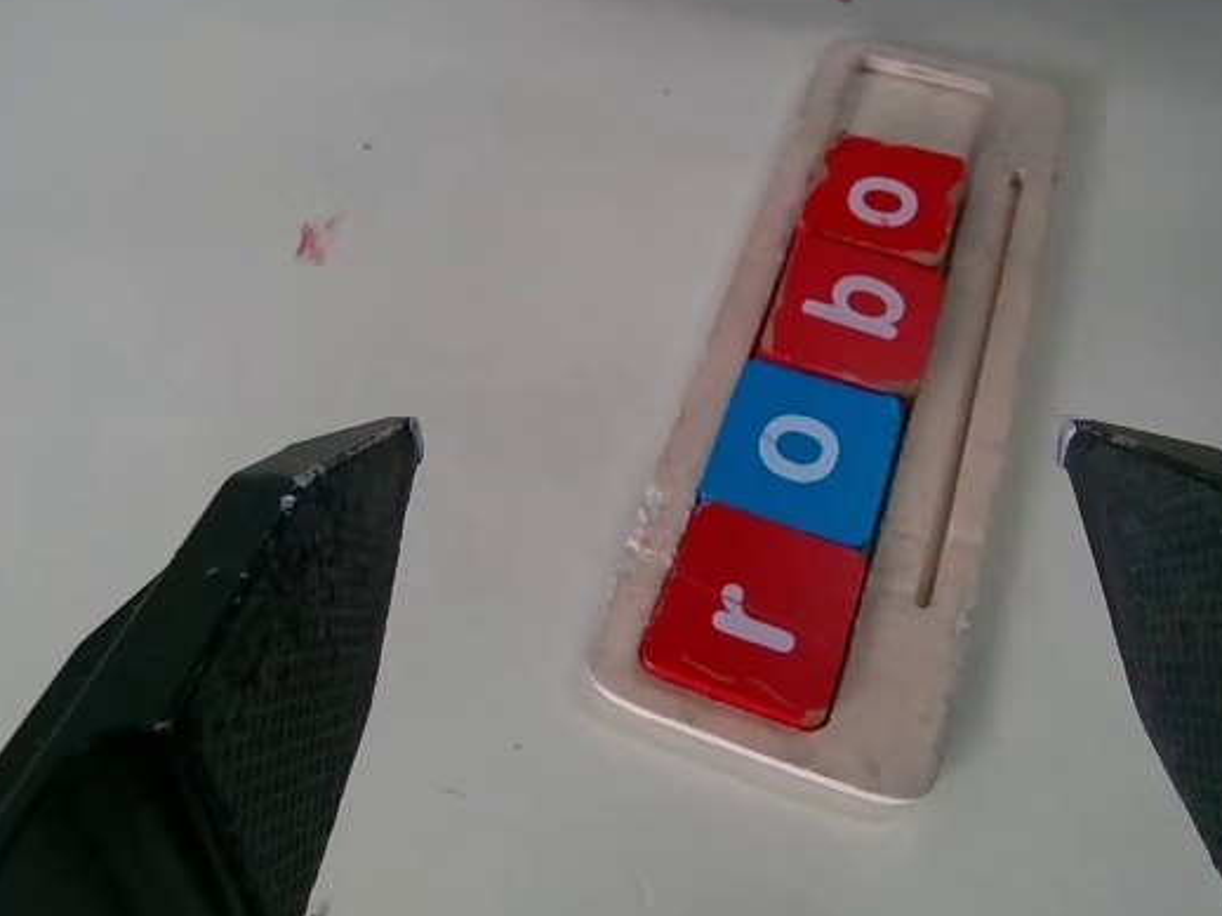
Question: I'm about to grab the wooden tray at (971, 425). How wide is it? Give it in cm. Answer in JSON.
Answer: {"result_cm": 6.1}

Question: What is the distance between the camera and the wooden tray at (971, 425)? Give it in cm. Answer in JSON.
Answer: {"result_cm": 17.7}

